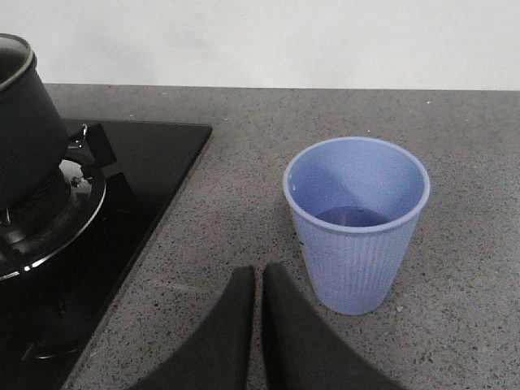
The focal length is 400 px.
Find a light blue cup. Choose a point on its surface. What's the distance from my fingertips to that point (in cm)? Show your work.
Where the fingertips would meet: pixel (265, 294), depth ≈ 11.7 cm
Light blue cup: pixel (357, 236), depth ≈ 20.2 cm
Forward = object depth - fingertip depth = 20.2 - 11.7 = 8.5 cm
Right of the fingertips ≈ 4.7 cm
Down from the fingertips ≈ -0.7 cm
Total distance = √(forward² + right² + down²) = √(8.5² + 4.7² + (-0.7)²) = 9.7 cm
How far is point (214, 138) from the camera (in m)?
0.47
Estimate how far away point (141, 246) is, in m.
0.35
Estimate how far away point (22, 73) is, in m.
0.30
